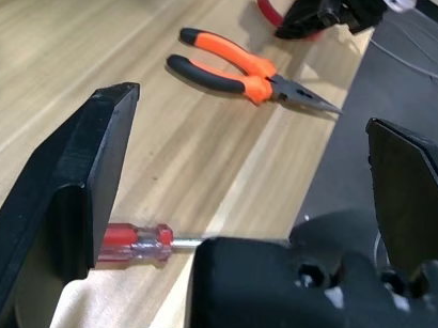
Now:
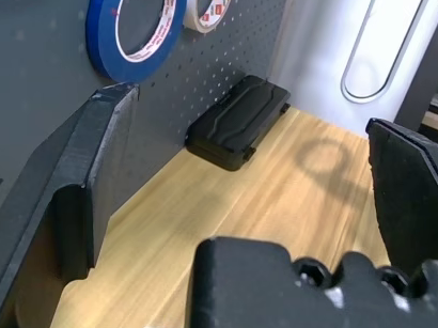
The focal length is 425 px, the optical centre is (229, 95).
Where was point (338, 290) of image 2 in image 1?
on the gripper
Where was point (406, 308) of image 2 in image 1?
on the gripper
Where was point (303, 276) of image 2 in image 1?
on the gripper
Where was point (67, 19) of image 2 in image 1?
out of view
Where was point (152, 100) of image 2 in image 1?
out of view
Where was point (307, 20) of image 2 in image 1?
out of view
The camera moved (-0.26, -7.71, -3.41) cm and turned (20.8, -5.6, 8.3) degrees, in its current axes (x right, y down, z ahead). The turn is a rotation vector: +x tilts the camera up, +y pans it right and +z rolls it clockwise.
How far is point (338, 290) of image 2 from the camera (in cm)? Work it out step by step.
In image 1: it moves with the camera, so can't triangulate
Depth by eye ≈ 5.9 cm
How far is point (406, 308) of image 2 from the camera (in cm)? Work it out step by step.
In image 1: it moves with the camera, so can't triangulate
Depth by eye ≈ 5.9 cm
